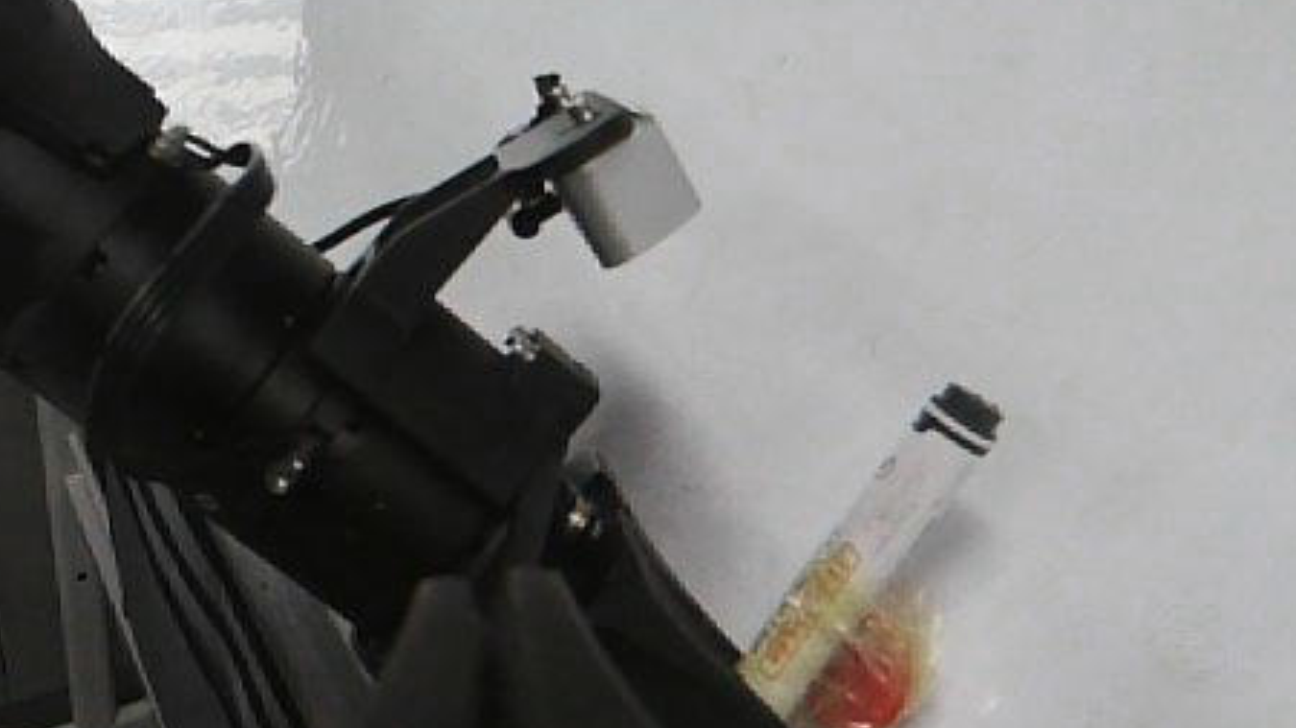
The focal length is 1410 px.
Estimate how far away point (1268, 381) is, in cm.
29.6
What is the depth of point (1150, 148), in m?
0.34
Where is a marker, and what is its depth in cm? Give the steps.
Position in the image: (923, 473)
Endpoints: (838, 523), (894, 565)
Apparent size = √((894 - 838)² + (565 - 523)²) = 70 px
True size ≈ 1.6 cm
Distance = focal length · true size / apparent size = 1410 · 1.6 / 70 = 32.2 cm
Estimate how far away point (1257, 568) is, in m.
0.28
